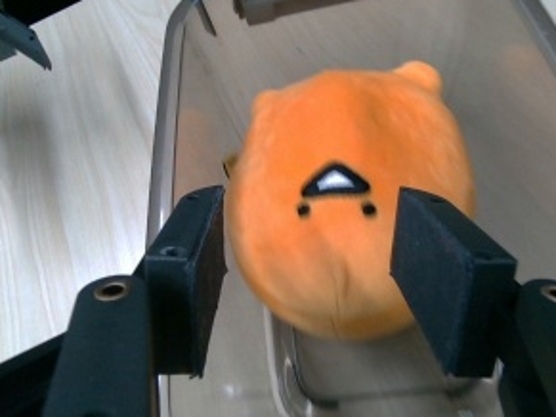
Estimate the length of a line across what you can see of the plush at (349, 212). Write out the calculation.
Actual size ≈ 12.7 cm
Edges: (334, 72), (364, 338)
Size in pixels = sqrt((364 - 334)^2 + (338 - 72)^2) = 268 px
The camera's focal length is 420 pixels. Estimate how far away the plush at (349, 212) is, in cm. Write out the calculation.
Depth = focal length * actual size / size in pixels = 420 * 12.7 / 268 = 19.9 cm
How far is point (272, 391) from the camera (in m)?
0.24
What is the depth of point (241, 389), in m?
0.24
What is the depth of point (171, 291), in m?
0.07
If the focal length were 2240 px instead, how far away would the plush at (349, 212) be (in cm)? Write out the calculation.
Depth = focal length * actual size / size in pixels = 2240 * 12.7 / 268 = 106.1 cm
